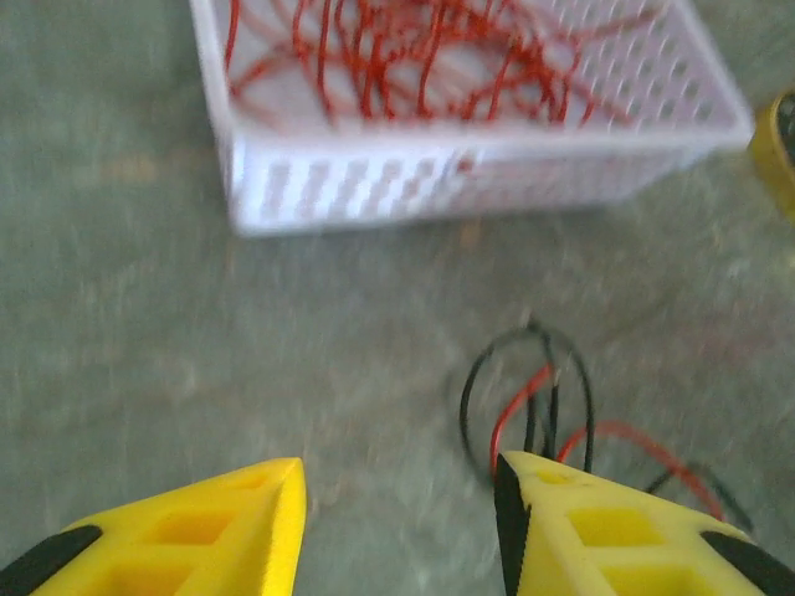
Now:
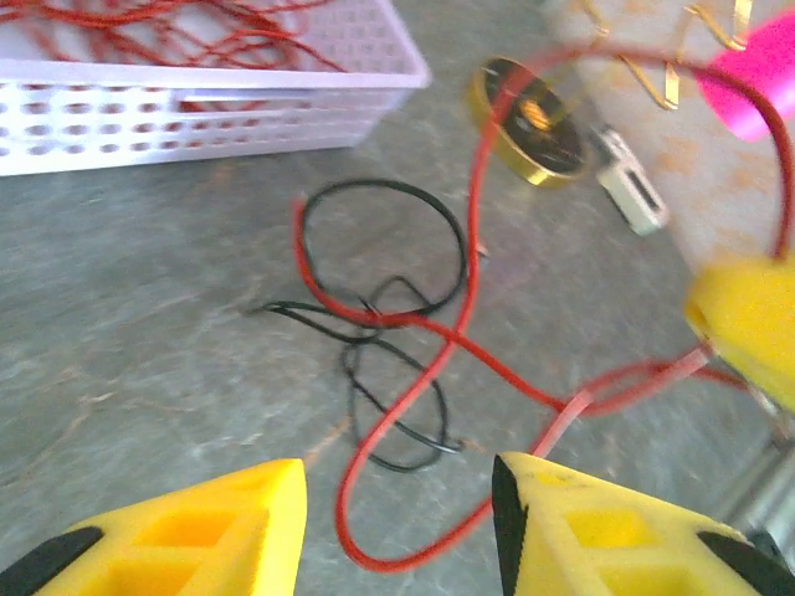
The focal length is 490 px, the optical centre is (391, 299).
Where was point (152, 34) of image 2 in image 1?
[418, 74]
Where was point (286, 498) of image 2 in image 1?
on the gripper
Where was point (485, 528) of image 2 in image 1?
out of view
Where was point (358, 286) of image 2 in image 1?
[608, 381]
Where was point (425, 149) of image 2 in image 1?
[697, 206]
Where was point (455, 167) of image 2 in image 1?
[733, 230]
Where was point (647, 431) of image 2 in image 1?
out of view
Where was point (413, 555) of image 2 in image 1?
out of view
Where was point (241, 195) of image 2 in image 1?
[488, 260]
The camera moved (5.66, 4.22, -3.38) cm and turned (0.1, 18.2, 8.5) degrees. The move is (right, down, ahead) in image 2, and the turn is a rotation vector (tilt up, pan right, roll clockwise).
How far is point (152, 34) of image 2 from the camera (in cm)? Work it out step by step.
Same point in image 1: (418, 74)
Lens distortion: small
With the camera's turn undone = (418, 74) rotated by (-0.1, -18.2, -8.5) degrees = (224, 75)
Parallax in x = 224 − 152 = 72 px
Pixels from centre = 224 − 391 = -167 px
Depth = (focal length × move right − pixels from centre × move ahead) / parallax = (490 × 5.66 − (-167) × (-3.38)) / 72 = (2773.4 − 564.46) / 72 = 2208.94 / 72 = 30.7 cm
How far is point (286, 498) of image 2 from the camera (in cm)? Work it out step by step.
Same point in image 1: it moves with the camera, so can't triangulate
Estimated depth ≈ 8.2 cm
